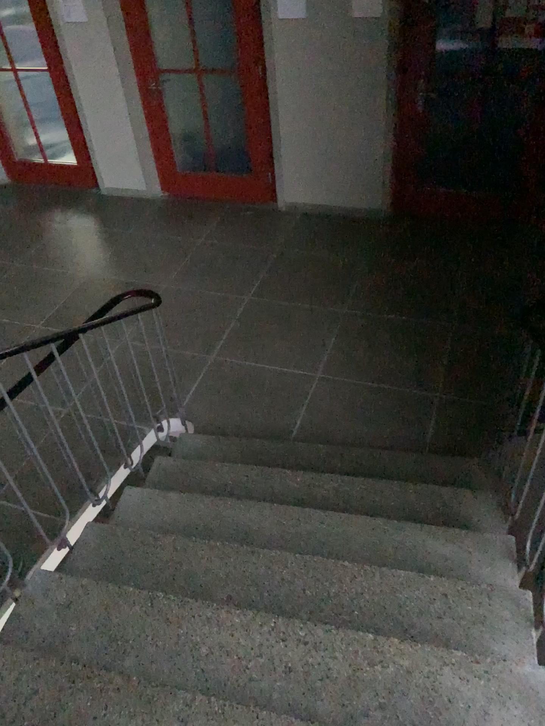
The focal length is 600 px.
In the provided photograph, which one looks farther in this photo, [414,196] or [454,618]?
[414,196]

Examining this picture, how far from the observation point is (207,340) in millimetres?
4094

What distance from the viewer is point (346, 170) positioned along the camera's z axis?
492cm

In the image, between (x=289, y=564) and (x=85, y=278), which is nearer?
(x=289, y=564)

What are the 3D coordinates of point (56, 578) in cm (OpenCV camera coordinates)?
(-72, 75, 204)

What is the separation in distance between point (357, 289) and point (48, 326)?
2.21m

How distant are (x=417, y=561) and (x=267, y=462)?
3.34 feet

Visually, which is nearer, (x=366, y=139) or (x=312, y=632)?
(x=312, y=632)

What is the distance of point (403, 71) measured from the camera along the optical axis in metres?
4.33

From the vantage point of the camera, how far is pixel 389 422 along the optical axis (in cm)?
338

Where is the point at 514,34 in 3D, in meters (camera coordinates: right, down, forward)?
(1.62, -2.14, 4.03)

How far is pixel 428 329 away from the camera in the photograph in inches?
157

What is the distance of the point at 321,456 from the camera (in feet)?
10.1

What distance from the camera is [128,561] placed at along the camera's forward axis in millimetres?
2164

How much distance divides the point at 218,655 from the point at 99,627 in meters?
0.38

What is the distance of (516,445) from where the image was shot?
8.90ft

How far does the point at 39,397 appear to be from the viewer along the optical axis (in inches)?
94.1

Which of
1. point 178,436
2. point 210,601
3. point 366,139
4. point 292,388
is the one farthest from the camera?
point 366,139

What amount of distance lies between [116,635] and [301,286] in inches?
121

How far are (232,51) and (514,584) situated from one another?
4286 millimetres

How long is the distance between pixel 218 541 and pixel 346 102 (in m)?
3.56

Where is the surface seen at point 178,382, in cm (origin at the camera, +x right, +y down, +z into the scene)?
(-58, 17, 378)

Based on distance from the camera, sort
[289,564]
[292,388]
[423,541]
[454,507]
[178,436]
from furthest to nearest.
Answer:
1. [292,388]
2. [178,436]
3. [454,507]
4. [423,541]
5. [289,564]
